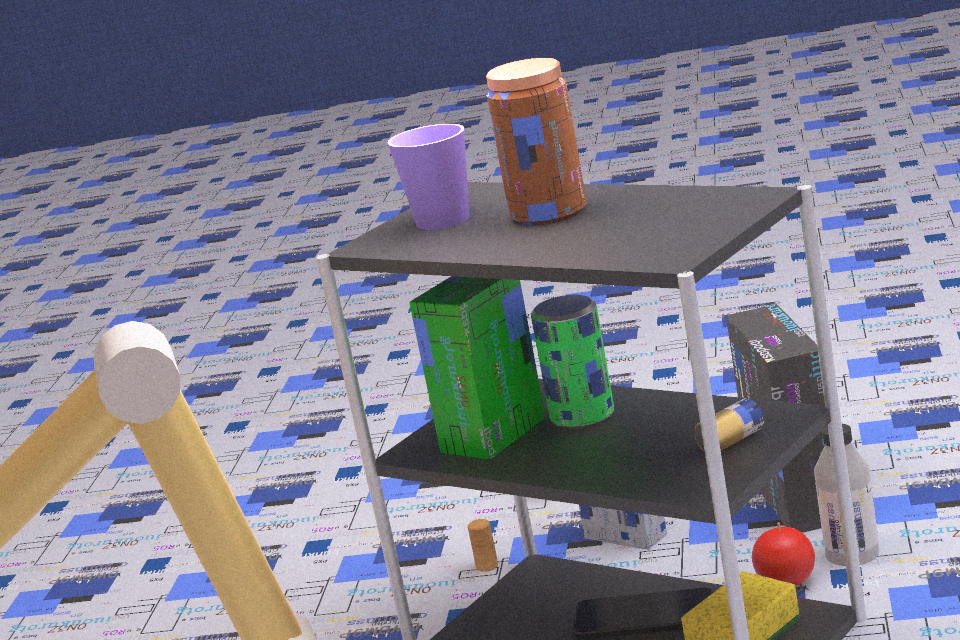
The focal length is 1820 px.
**Camera distance of the battery located at (734, 423)? Reply in plain English.**
From the lens, the battery located at (734, 423) is about 1.70 m away.

**Camera distance of the jar located at (535, 141)? Reply in plain English.**
The camera is separated from the jar located at (535, 141) by 1.69 m.

**the cylinder located at (482, 545) further than 3 m from cam**
no

